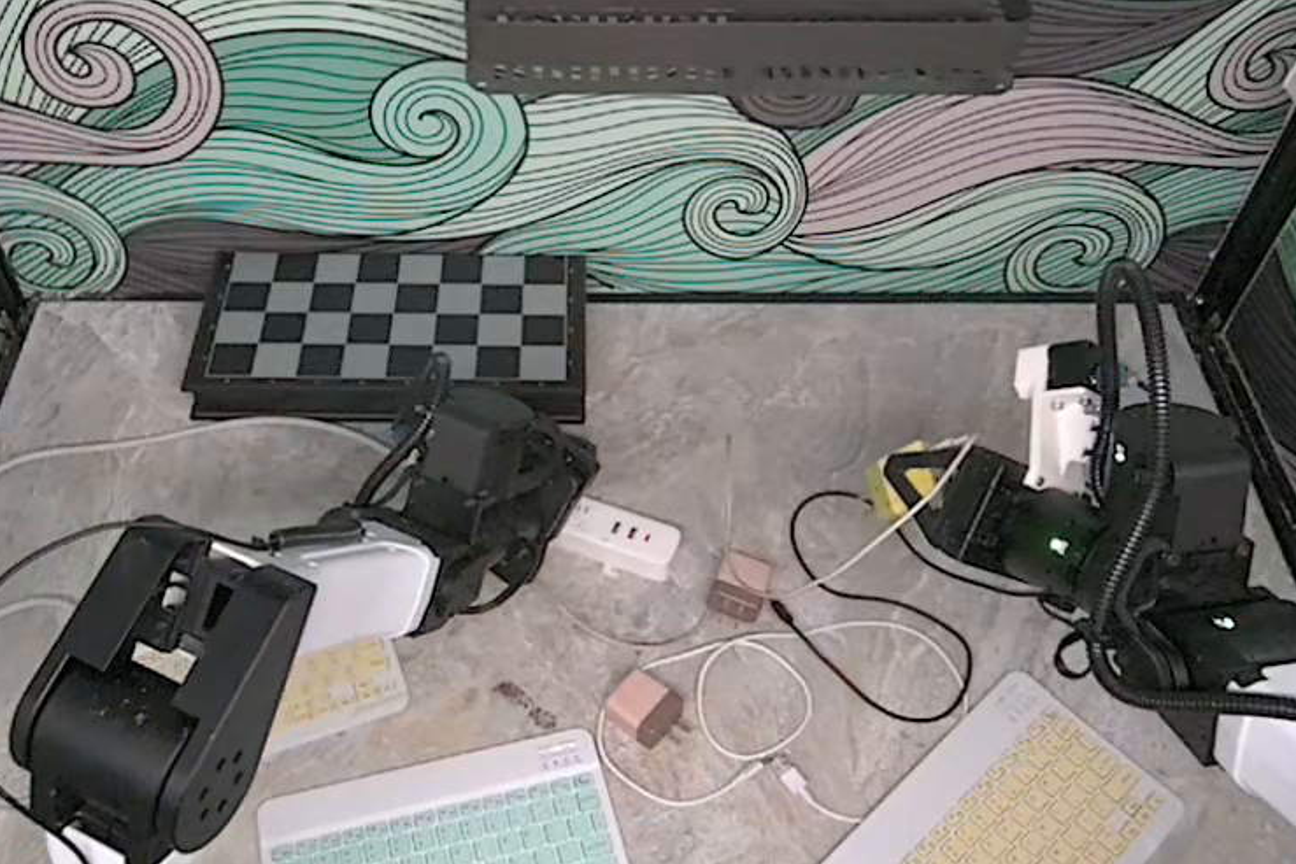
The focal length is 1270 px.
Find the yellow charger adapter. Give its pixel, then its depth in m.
(890, 503), 0.822 m
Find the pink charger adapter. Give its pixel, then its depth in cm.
(644, 707), 94.0 cm
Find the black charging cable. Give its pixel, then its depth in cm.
(823, 493), 108.6 cm
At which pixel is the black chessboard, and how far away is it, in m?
(270, 335), 1.166 m
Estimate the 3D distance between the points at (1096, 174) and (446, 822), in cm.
82.2
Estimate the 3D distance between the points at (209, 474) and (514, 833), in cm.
42.2
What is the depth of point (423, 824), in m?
0.906
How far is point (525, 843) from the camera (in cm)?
89.4
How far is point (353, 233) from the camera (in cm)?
124.3
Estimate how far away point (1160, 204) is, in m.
1.211
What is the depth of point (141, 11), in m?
1.051
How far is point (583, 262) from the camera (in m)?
1.225
